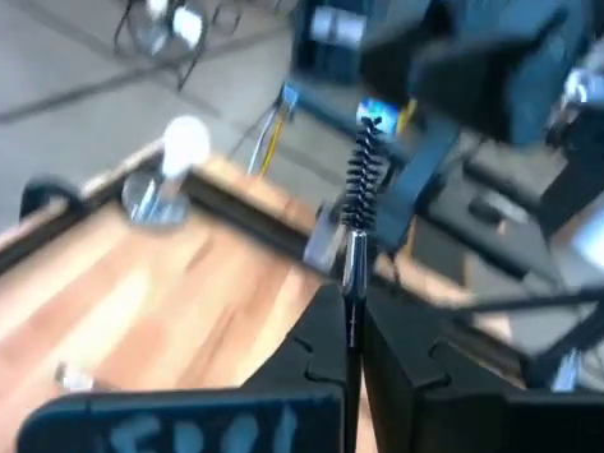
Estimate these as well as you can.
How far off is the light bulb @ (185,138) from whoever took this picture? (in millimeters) 530
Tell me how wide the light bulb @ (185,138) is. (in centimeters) 5.8
